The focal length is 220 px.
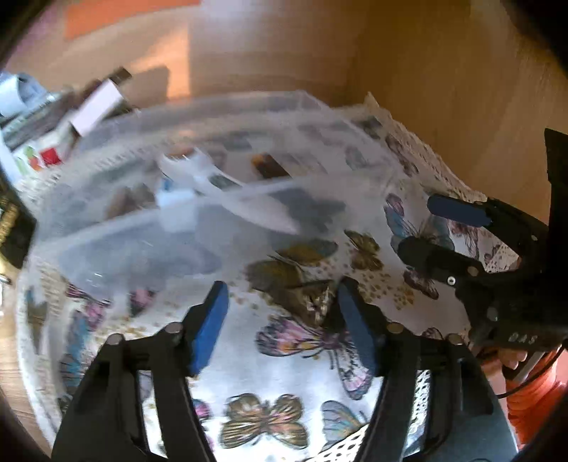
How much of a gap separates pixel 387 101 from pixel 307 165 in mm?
247

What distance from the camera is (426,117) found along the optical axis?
10.63 inches

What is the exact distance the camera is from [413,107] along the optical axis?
0.928 feet

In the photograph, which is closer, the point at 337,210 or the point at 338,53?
the point at 337,210

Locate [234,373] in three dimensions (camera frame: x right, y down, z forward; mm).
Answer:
(-30, 87, 109)

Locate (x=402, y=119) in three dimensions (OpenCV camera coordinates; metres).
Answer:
(0.212, -0.197, 0.312)

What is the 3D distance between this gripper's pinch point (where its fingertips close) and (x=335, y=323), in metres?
0.048

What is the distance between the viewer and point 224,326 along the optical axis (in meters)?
0.126

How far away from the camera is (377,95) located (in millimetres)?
333

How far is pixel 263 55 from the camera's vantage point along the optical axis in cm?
27.2

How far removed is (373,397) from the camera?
10.4 centimetres

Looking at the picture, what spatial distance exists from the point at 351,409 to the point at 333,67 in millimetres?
502

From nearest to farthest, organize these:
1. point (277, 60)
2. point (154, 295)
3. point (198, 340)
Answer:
point (198, 340)
point (154, 295)
point (277, 60)

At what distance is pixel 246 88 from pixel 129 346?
0.378m

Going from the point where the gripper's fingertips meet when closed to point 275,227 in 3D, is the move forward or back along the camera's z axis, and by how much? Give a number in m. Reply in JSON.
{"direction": "forward", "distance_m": 0.038}

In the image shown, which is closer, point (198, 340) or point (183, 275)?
point (198, 340)

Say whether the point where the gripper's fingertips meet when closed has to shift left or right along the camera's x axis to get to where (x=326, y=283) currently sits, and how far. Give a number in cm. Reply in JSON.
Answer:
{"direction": "right", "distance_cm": 3.1}

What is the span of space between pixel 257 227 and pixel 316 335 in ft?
0.312

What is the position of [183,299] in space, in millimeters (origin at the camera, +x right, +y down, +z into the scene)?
(-68, 47, 131)

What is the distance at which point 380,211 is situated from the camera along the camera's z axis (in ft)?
0.710

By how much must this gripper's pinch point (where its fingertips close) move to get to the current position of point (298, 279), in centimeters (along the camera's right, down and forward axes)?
(1.1, 0.1, 2.4)

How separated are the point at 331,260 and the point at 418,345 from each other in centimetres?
11.1

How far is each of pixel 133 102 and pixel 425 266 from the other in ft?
1.265

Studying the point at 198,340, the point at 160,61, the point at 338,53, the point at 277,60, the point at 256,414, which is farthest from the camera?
the point at 338,53

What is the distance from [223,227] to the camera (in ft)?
0.561

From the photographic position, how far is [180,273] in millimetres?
142
